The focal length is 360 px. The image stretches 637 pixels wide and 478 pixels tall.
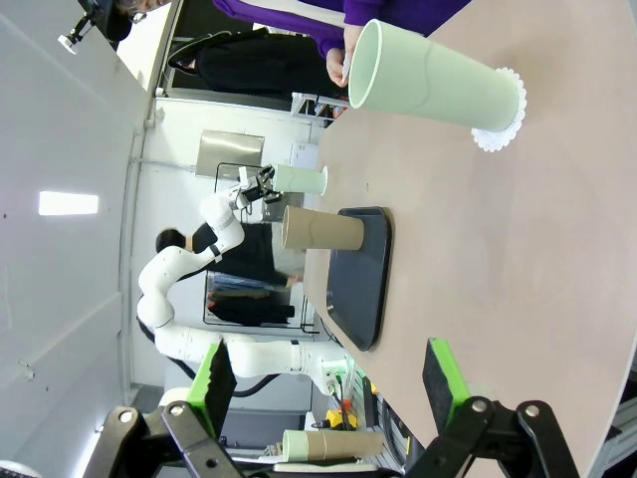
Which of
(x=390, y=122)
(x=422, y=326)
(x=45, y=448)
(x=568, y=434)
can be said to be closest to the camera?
(x=568, y=434)

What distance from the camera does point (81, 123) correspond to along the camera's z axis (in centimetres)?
249.1

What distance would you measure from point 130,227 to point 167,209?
0.528m

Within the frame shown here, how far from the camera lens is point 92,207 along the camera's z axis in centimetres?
297.3

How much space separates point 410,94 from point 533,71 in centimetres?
13.6

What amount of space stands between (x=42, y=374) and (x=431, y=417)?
112.95 inches

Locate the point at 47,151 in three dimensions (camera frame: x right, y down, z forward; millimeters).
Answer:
(-2038, -711, 2041)

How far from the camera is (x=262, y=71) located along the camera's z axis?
2.227 m

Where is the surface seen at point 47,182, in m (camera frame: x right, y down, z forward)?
(-2.062, -0.489, 2.105)

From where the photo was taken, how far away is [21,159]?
1.717 metres

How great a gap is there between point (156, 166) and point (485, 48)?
458.5cm

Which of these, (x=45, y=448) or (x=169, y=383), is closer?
(x=45, y=448)

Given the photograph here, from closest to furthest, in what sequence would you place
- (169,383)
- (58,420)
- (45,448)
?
(45,448) → (58,420) → (169,383)

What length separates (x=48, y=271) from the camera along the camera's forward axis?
222.1 cm

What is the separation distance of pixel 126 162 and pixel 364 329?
410.3 centimetres

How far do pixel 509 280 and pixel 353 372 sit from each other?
0.859m

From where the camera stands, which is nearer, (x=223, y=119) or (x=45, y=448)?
(x=45, y=448)

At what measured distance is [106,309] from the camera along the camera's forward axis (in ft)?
11.167

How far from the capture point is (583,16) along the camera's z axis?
204mm

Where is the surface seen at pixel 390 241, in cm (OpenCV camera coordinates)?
(11.1, -1.2, 59.4)

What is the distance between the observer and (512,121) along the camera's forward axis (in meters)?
0.317

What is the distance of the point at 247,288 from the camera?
428.8cm
